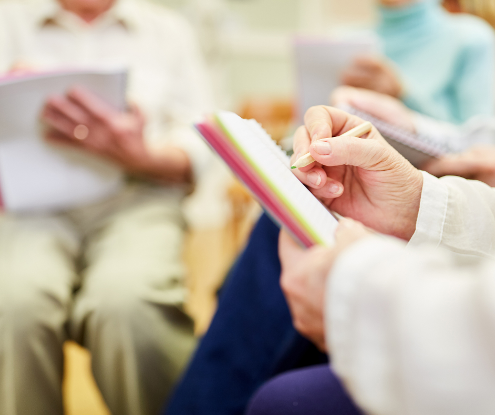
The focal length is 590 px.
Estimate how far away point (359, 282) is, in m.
0.38
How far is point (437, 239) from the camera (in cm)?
46.6
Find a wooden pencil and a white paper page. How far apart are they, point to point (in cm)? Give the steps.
Wooden pencil: at (350, 134), depth: about 47.2 cm
White paper page: at (280, 175), depth: about 44.3 cm
Offset in the image plane: about 6.8 cm
Depth offset = 47.2 - 44.3 = 2.9 cm
Distance = sqrt(offset in the image plane^2 + depth offset^2) = sqrt(6.8^2 + 2.9^2) = 7.4 cm
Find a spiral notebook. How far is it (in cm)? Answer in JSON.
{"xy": [268, 176], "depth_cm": 43.1}
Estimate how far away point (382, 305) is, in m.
0.37
